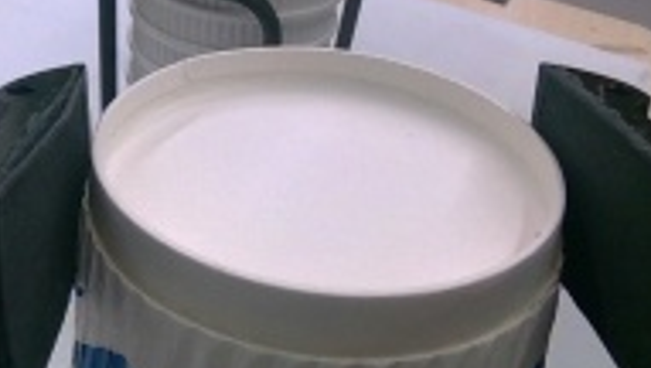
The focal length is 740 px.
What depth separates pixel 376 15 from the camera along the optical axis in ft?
1.73

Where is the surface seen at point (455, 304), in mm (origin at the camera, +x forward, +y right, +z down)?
(71, 12, 11)

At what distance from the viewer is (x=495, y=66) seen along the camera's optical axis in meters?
0.50

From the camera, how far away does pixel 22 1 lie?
455 millimetres

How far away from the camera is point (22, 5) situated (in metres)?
0.45

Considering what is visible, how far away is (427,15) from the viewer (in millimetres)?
546

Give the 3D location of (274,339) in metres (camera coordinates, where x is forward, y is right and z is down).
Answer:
(0.067, -0.005, 0.014)

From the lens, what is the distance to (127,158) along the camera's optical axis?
3.14 inches

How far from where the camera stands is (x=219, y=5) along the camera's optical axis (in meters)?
0.23

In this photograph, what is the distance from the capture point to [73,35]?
1.419 feet

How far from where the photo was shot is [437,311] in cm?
7.0

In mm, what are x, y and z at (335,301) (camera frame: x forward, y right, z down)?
(66, 1, 10)
